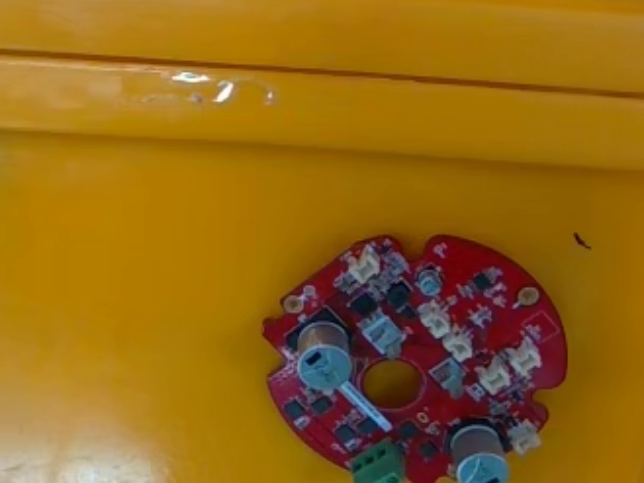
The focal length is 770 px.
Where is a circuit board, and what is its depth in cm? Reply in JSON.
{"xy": [474, 331], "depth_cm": 23.3}
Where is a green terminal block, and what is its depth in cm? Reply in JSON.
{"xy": [384, 466], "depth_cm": 25.1}
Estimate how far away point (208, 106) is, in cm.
15.8
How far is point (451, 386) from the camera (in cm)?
24.2
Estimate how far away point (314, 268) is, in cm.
23.9
